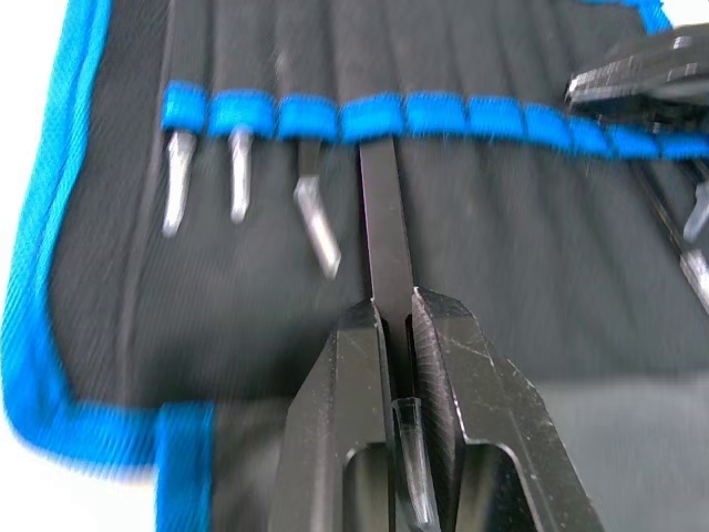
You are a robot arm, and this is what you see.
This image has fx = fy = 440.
point (48, 196) vs point (593, 249) nearer: point (48, 196)
point (396, 28) depth (from camera) (centimeters): 14.5
measured distance point (396, 28) to point (48, 196) (centimeters): 11.5
